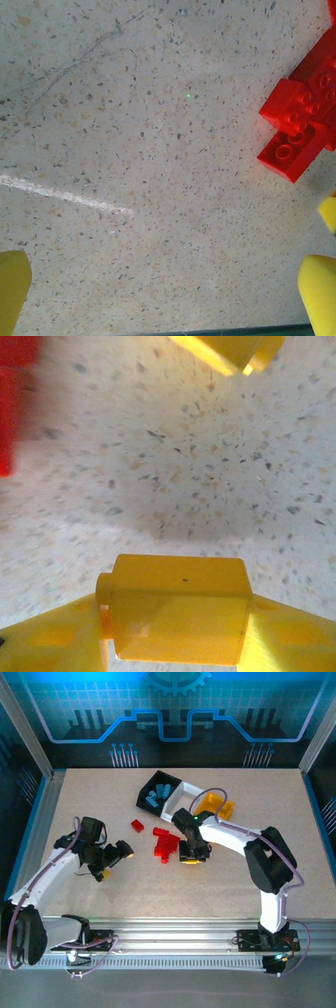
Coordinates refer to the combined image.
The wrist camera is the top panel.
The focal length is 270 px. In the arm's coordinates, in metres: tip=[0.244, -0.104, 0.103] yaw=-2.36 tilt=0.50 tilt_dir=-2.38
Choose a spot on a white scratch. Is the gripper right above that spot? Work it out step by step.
White scratch: pixel (33, 186)
Where the gripper would land: (90, 161)
Gap right in the picture ≈ -0.034 m
Gap up in the picture ≈ -0.009 m
Picture right, in the arm's axes = (cos(yaw), sin(yaw)) = (cos(-2.36), sin(-2.36)) = (-0.710, -0.704)
Picture up, in the arm's axes = (-sin(yaw), cos(yaw)) = (0.704, -0.710)
Move = gap right × picture right + gap up × picture up = -0.034 × (-0.710, -0.704) + (-0.009) × (0.704, -0.710) = (0.018, 0.030) m
Target = tip + move = (0.244, -0.104) + (0.018, 0.030) = (0.262, -0.074) m
Length of the move = √(0.018² + 0.030²) = 0.035 m
Lined up (within 0.02 m)? 0.035 ≥ 0.02, so no
